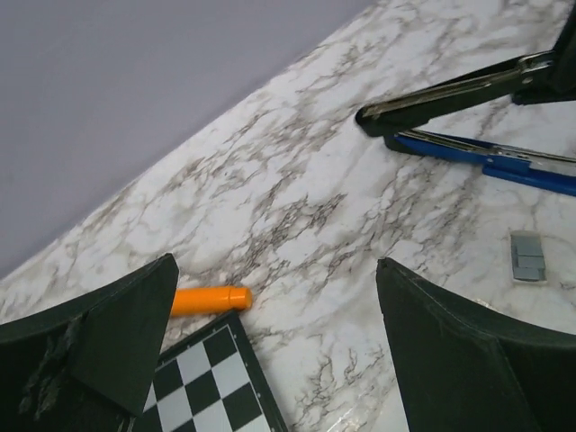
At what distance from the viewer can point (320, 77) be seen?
644 mm

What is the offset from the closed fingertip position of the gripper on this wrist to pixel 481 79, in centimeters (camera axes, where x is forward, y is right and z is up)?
(14.4, 16.6, 13.7)

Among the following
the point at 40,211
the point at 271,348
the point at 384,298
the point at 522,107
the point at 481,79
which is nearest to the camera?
the point at 384,298

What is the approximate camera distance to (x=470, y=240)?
1.305 ft

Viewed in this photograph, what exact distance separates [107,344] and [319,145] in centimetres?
49.3

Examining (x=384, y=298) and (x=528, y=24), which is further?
(x=528, y=24)

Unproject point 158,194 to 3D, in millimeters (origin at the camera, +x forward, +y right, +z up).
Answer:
(610, -228, 44)

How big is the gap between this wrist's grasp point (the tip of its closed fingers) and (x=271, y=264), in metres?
0.32

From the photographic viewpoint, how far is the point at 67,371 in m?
0.08

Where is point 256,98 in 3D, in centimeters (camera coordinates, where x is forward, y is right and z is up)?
(67.1, -6.6, 23.2)

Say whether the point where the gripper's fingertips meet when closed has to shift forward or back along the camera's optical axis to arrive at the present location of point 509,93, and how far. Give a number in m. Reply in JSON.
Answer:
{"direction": "forward", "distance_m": 0.136}

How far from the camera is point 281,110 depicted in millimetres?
629

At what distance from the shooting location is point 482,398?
6.8cm

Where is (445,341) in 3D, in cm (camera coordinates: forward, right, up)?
(8.3, 3.7, -2.9)

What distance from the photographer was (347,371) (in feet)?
1.20

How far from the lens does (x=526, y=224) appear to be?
387 millimetres

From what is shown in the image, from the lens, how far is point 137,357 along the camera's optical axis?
4.33 inches

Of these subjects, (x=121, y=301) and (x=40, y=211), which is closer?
(x=121, y=301)

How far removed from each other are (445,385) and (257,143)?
0.55m

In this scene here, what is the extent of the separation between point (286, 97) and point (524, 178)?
406 millimetres

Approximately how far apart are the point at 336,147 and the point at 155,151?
0.34m

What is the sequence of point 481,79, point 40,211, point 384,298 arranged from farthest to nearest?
point 40,211 > point 481,79 > point 384,298

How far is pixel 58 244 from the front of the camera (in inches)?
24.57

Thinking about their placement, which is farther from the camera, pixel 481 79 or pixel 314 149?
pixel 314 149

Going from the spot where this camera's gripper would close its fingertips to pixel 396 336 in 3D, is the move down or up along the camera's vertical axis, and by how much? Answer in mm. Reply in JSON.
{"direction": "down", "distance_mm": 21}

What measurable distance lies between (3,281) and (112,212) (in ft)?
0.74
